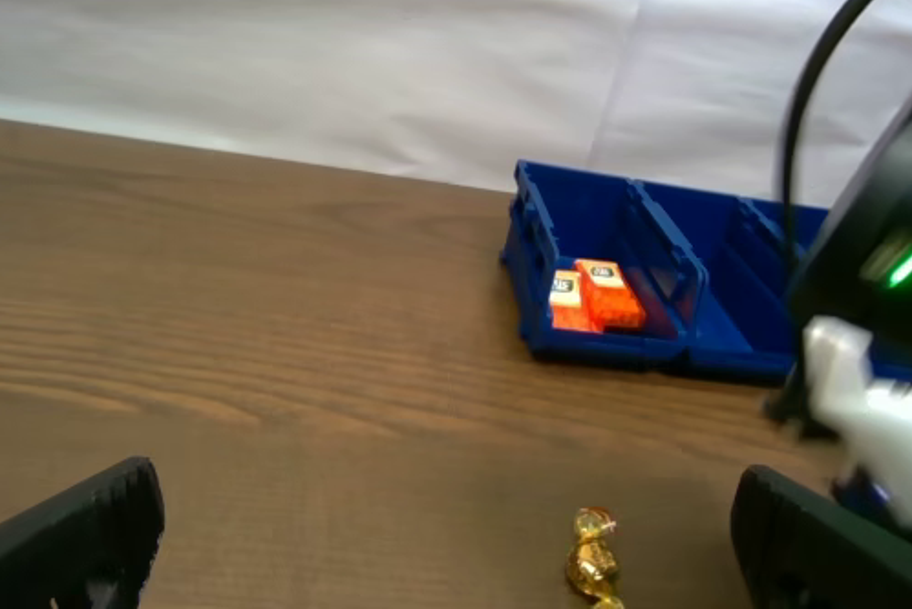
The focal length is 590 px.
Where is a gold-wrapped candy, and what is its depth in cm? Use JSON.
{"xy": [591, 566], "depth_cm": 25.8}
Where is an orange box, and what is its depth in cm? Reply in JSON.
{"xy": [607, 297], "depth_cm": 40.5}
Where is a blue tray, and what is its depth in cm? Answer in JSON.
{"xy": [697, 306], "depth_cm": 37.0}
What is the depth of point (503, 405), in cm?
35.4
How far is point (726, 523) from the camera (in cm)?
30.8
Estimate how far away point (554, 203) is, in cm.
48.9
